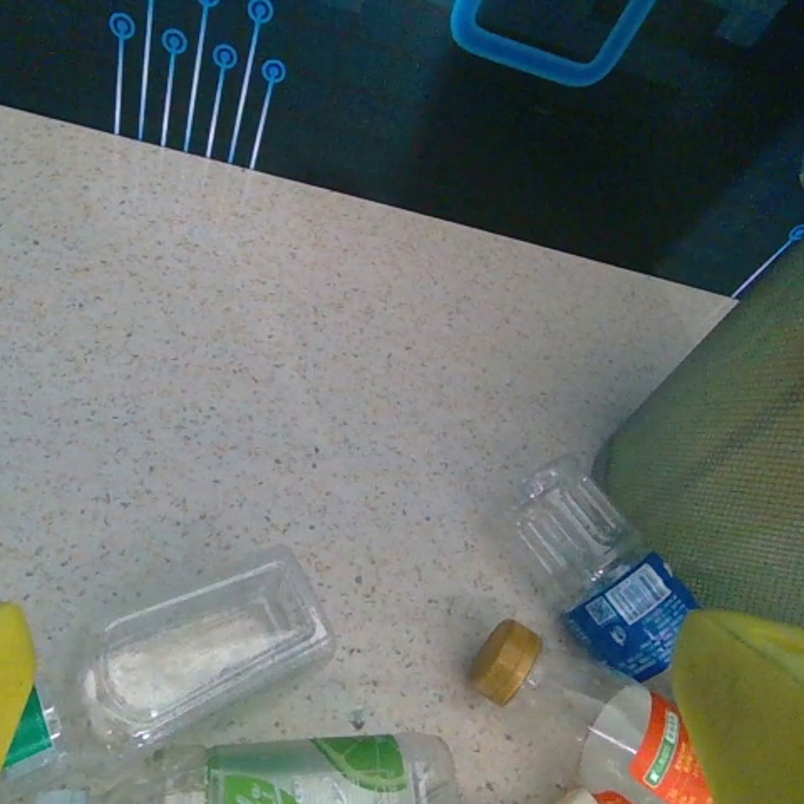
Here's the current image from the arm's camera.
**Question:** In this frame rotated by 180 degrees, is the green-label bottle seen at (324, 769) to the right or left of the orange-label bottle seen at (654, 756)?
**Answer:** right

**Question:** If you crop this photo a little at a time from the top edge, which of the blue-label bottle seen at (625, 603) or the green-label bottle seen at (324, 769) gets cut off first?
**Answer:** the blue-label bottle

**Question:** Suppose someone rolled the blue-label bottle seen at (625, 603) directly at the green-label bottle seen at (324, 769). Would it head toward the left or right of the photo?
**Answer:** left

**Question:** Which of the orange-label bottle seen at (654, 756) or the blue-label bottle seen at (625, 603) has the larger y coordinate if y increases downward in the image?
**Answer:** the orange-label bottle

